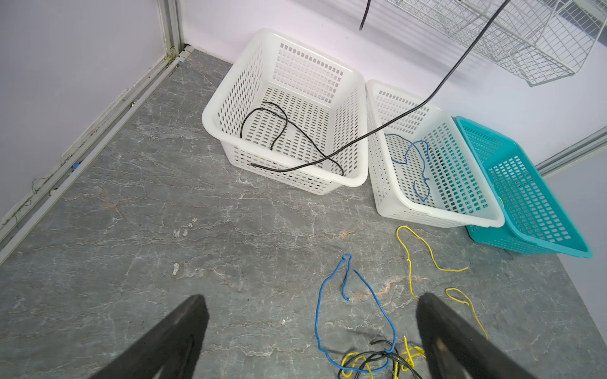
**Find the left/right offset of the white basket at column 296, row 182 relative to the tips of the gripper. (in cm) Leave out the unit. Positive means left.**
+1.6

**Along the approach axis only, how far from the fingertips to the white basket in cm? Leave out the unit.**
29.2

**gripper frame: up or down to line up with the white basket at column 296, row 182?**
down

